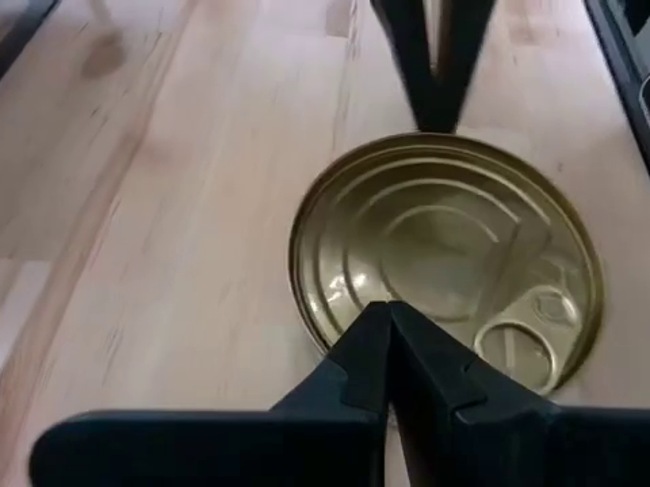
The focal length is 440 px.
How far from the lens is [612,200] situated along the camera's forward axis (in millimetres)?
164

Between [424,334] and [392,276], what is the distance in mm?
29

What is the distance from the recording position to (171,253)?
148mm

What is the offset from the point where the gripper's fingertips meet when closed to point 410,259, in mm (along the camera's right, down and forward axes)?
(6, -16, 4)

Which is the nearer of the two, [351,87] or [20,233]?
[20,233]

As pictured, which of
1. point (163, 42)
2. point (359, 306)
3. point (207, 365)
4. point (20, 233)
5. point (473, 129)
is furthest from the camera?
point (163, 42)

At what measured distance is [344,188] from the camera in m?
0.118

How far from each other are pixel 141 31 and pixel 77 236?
10.9 centimetres

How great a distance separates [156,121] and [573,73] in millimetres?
189

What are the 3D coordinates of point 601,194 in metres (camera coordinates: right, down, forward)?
(0.109, -0.019, 0.165)

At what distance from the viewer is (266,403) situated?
12.5 cm

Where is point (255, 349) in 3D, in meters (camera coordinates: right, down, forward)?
(-0.021, 0.032, 0.133)

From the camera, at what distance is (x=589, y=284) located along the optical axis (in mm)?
105

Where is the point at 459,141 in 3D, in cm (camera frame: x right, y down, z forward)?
(3.8, -2.9, 12.0)

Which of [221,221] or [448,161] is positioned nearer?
[448,161]

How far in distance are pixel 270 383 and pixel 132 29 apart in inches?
6.93

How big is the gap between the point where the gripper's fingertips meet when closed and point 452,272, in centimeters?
2.1

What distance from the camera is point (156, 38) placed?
20.3 centimetres

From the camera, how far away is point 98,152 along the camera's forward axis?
6.66 inches

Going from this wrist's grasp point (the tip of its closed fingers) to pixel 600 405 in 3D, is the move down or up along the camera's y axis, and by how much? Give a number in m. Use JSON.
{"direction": "down", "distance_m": 0.029}

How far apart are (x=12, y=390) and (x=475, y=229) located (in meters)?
0.135

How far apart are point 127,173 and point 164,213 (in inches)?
0.92

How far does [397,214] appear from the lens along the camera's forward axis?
0.118 metres

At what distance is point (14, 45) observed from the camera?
0.198m

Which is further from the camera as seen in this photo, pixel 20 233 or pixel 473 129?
pixel 473 129

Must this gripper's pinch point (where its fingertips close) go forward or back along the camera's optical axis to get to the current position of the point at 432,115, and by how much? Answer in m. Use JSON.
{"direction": "forward", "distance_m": 0.020}

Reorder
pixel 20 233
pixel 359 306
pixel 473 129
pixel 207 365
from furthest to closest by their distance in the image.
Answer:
pixel 473 129
pixel 20 233
pixel 207 365
pixel 359 306
